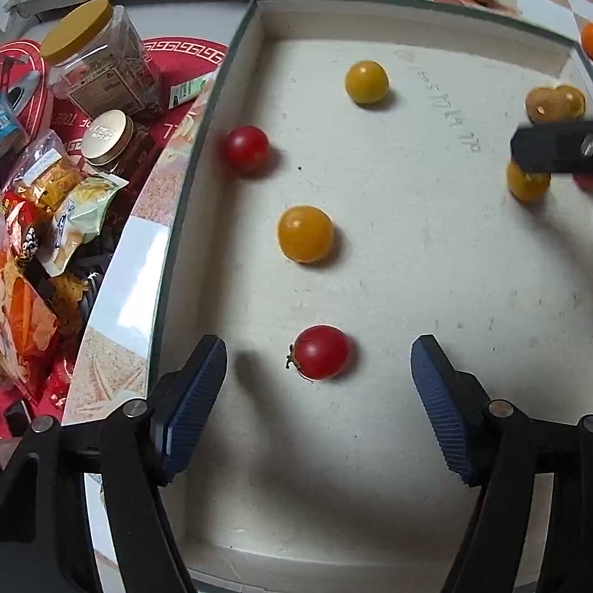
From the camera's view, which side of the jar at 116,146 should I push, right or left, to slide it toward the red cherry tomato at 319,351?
left
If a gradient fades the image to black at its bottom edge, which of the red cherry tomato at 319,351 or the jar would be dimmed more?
the red cherry tomato
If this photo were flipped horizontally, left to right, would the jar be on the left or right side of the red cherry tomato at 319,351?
right
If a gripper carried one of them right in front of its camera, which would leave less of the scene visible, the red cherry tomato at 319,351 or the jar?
the jar
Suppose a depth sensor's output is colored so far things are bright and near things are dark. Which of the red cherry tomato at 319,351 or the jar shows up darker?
the red cherry tomato
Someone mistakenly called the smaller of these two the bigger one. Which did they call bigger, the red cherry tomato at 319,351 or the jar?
the red cherry tomato
